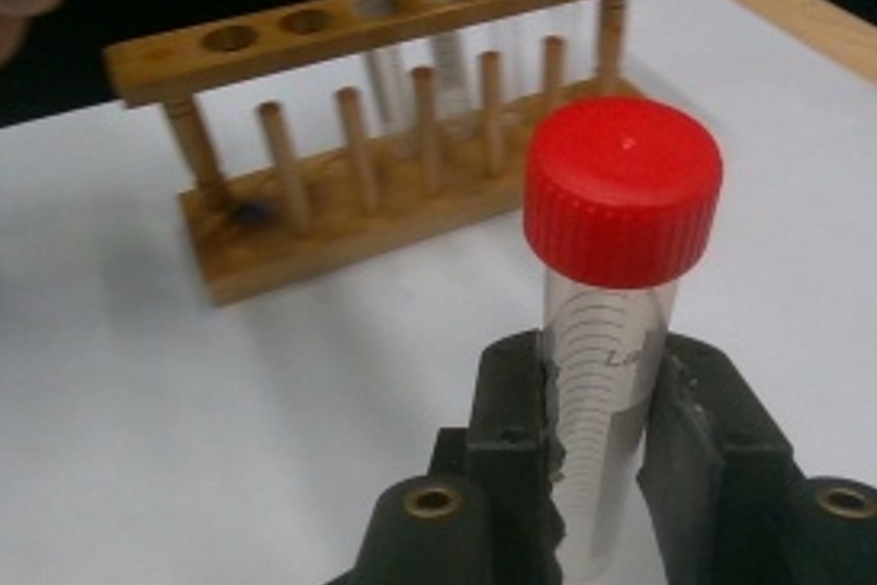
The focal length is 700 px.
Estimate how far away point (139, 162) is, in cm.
36.4
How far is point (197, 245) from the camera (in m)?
0.298
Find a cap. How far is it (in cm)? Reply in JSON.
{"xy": [621, 165], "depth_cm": 6.3}
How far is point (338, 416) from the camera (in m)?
0.257
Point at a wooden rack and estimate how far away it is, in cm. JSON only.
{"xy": [290, 220], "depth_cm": 29.6}
